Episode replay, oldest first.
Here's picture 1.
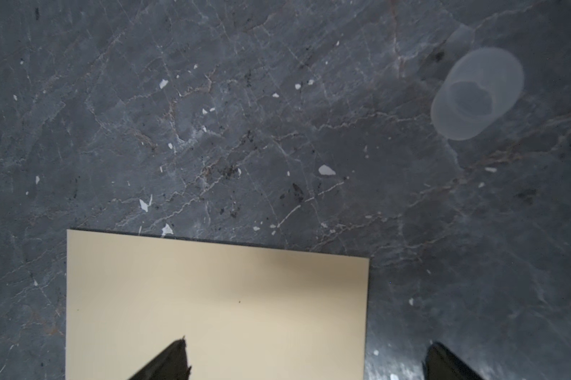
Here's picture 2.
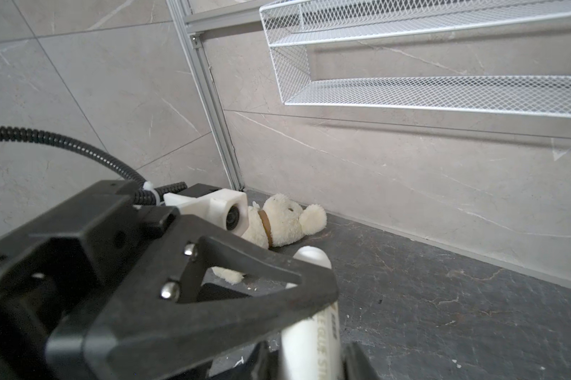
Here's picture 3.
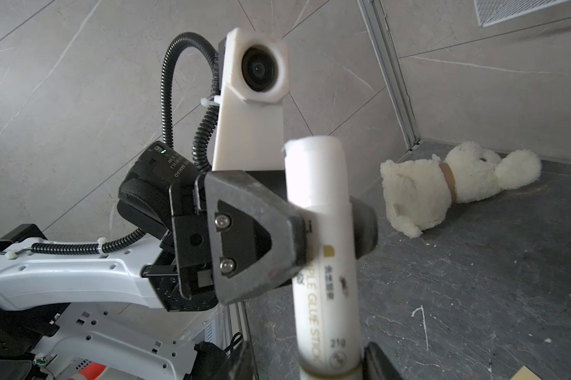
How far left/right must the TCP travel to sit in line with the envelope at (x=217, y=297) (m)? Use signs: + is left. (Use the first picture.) +0.053
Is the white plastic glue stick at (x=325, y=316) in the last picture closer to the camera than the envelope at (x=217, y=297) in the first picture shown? yes
